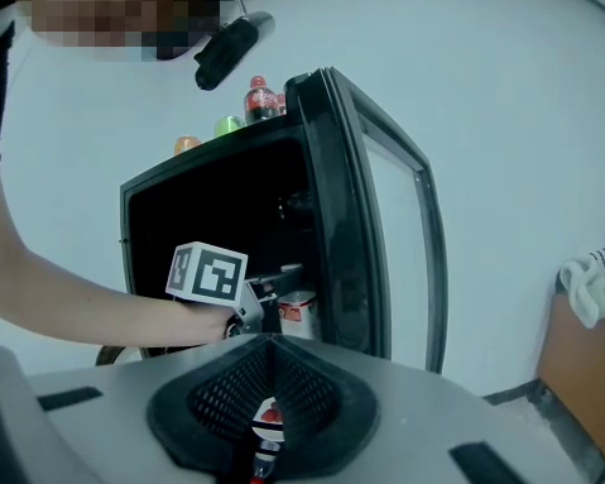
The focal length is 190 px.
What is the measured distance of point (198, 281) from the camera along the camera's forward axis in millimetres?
183

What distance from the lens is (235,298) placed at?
0.675ft

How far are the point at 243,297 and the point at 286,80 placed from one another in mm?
1014

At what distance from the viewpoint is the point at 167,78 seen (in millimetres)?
912

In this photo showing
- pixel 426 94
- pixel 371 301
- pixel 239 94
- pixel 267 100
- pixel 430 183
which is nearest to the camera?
pixel 371 301

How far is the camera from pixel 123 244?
25.1 centimetres

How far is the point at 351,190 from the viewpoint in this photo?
14.6cm

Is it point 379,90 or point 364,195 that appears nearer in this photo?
point 364,195

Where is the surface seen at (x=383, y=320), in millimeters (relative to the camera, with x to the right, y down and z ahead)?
(66, 62, 143)

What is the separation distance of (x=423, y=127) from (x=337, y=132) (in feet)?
2.464

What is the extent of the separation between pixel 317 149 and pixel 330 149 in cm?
1.1

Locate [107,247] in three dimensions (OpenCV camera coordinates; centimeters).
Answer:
(-86.1, 2.0, 59.3)

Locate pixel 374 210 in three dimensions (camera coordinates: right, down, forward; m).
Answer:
(0.056, -0.024, 0.146)

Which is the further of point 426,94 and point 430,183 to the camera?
point 426,94

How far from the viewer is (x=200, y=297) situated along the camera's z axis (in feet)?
0.596

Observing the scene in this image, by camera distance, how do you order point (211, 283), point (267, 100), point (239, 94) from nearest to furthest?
1. point (211, 283)
2. point (267, 100)
3. point (239, 94)

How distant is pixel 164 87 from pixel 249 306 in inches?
64.20

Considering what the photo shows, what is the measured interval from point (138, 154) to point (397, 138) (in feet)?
3.961

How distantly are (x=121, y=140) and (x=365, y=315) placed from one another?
4.165ft

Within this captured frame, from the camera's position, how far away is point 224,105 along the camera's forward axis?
83.5cm

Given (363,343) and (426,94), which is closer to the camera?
(363,343)

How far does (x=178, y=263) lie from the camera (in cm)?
19.3

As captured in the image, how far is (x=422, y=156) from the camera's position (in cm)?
35.1
